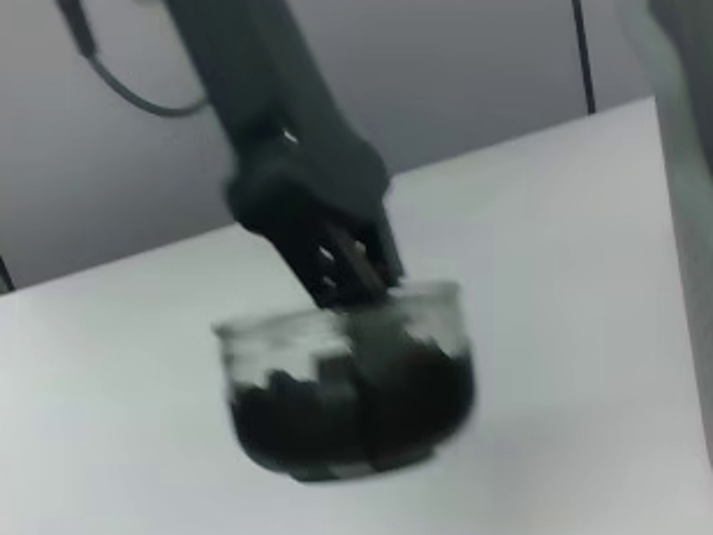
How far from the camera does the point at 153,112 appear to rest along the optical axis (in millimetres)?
849

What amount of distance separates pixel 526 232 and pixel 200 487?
21.8 cm

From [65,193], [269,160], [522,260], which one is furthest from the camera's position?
[65,193]

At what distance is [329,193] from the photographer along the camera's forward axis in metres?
0.479

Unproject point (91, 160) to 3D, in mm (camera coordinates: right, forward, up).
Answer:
(-164, 865, 66)

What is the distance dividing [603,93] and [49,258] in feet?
1.191

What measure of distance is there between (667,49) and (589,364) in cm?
21.6

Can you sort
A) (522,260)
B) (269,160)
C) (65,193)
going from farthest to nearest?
(65,193) > (522,260) > (269,160)

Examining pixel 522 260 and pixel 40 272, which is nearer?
pixel 522 260

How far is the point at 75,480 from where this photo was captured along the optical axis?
24.83 inches

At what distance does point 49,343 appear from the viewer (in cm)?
73.4

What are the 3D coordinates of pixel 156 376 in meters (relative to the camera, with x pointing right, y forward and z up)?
(-0.099, 0.686, -0.054)

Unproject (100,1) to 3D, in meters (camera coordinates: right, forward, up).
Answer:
(-0.148, 0.815, 0.154)

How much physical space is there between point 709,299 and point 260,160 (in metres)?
0.154

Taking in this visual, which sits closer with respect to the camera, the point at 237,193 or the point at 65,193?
the point at 237,193

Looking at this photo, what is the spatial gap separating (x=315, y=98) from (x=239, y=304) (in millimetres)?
248

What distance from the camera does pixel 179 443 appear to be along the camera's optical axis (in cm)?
63.6

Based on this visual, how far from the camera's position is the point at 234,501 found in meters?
0.592

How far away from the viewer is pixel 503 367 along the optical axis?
627mm

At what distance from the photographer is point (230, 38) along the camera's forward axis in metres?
0.482

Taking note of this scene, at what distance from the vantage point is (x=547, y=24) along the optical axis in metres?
0.860

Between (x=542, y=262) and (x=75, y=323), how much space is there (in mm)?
250

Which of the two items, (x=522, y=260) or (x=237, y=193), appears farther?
(x=522, y=260)
